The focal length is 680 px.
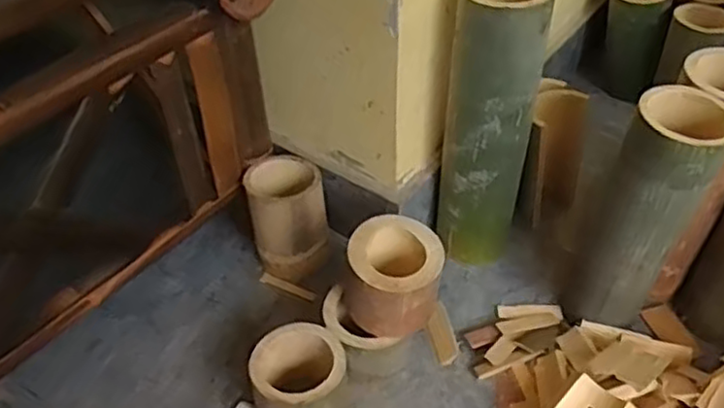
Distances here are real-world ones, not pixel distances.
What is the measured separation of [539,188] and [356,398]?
349mm

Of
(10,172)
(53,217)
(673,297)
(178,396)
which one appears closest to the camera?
(10,172)

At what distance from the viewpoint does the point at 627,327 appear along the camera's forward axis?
742 mm

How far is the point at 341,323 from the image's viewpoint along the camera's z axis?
2.299 feet

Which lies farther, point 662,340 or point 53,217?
point 662,340

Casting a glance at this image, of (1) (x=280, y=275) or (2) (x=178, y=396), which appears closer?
(2) (x=178, y=396)

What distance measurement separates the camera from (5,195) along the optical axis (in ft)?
1.847

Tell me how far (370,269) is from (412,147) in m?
0.195

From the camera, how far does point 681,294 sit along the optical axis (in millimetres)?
761

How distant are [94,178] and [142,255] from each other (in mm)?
108

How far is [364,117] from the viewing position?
0.749 metres

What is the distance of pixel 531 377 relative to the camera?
2.291 feet

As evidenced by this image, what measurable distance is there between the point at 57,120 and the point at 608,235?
0.509 m

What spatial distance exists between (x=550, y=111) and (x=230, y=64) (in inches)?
15.07

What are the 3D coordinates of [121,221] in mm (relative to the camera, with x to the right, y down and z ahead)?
(-236, 18, 680)

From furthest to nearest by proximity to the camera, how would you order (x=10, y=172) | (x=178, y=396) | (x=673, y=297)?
(x=673, y=297)
(x=178, y=396)
(x=10, y=172)

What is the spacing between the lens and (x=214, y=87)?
0.704m

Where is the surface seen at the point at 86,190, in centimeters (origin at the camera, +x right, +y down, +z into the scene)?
(-25.1, -1.2, 63.5)

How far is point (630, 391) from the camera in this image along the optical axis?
63.5 cm

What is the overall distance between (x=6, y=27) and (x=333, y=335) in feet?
1.294

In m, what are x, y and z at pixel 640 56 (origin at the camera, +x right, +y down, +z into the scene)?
(0.418, -0.221, 1.026)

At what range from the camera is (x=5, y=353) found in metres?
0.615
